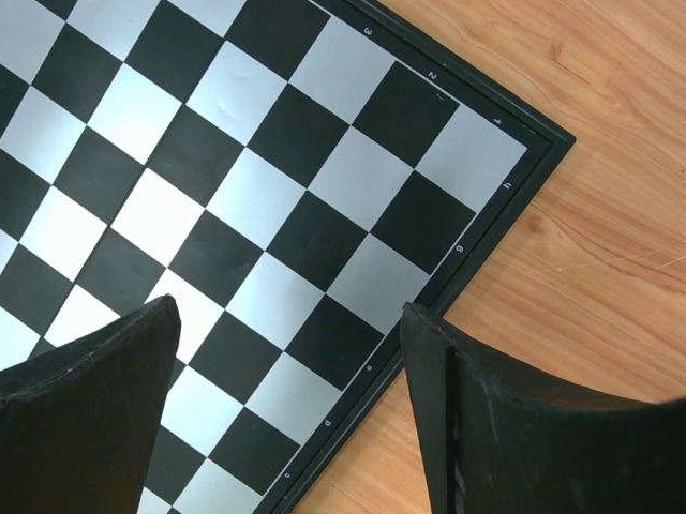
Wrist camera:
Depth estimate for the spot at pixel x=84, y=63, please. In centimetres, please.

21.2 cm.

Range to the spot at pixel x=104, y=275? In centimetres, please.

22.3 cm.

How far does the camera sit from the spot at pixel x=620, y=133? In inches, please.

9.0 in.

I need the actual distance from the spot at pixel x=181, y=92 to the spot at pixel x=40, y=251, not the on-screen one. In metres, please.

0.109 m.

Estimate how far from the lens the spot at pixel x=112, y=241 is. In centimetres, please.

22.1 cm.

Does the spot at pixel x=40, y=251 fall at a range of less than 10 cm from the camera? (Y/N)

N.

